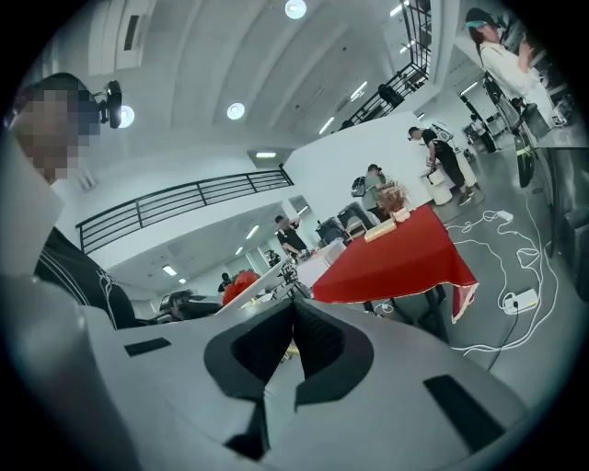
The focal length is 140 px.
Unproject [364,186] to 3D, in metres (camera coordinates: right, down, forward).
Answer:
(1.344, -0.887, 2.411)

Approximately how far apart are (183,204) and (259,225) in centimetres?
271.8

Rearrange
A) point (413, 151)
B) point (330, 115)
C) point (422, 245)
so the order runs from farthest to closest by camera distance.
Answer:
point (330, 115) > point (413, 151) > point (422, 245)

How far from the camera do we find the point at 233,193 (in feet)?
11.692

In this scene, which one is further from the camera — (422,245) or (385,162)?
(385,162)

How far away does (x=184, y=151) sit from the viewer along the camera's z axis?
10.558 ft

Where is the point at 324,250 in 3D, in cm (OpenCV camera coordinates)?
(48.7, 29.2, 221.2)

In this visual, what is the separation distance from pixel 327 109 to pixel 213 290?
9648 mm

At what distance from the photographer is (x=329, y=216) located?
13.974 feet

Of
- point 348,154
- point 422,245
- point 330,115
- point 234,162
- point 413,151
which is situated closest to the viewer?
point 422,245

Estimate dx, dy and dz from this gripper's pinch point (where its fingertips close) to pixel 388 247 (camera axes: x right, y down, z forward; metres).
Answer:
(0.482, 0.024, 0.512)

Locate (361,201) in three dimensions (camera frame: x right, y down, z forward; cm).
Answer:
(178.2, -82.3, 345.2)

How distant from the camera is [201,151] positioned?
11.590 ft

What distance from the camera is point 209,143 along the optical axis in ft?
12.217

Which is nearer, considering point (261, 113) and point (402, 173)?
point (402, 173)

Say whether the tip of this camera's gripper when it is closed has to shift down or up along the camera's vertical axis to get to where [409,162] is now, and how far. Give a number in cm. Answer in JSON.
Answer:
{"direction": "up", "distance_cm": 166.5}

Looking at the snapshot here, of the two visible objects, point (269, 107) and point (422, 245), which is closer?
point (422, 245)

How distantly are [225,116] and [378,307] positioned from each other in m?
6.481

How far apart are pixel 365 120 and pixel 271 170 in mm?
3852

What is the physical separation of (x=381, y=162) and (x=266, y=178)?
11.379 ft

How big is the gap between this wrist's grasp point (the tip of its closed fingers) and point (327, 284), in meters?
0.679

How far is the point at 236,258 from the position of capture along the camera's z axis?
6.102 metres

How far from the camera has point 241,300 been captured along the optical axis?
140 mm

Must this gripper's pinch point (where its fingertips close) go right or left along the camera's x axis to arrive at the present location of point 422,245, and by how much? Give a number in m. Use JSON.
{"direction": "right", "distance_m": 0.503}

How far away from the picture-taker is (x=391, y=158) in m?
2.673

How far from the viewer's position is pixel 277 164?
5468 mm

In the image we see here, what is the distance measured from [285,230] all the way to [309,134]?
21.969ft
